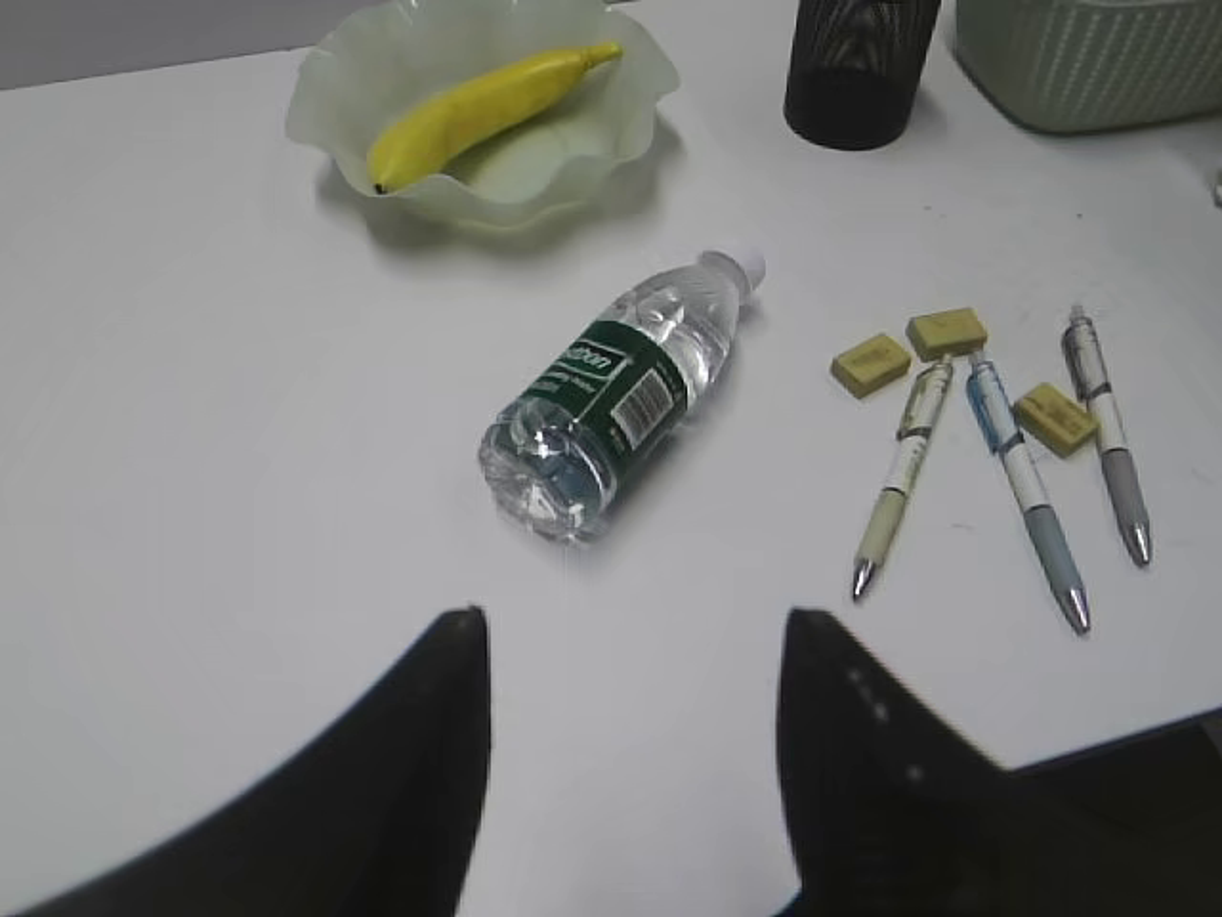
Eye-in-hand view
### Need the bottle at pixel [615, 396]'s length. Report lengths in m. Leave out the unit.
0.163

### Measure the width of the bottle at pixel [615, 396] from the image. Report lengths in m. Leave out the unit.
0.061

